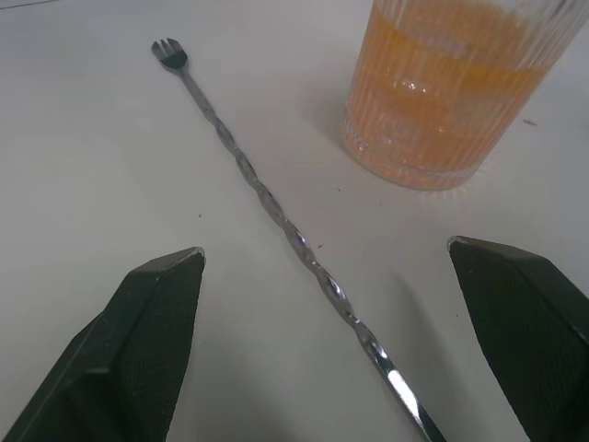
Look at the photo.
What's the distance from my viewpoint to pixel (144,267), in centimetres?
7.8
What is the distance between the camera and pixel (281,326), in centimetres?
11.2
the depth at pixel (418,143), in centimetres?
13.6
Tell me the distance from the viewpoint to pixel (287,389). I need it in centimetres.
10.1
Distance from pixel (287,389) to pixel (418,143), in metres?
0.098
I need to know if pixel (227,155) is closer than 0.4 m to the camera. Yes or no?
yes
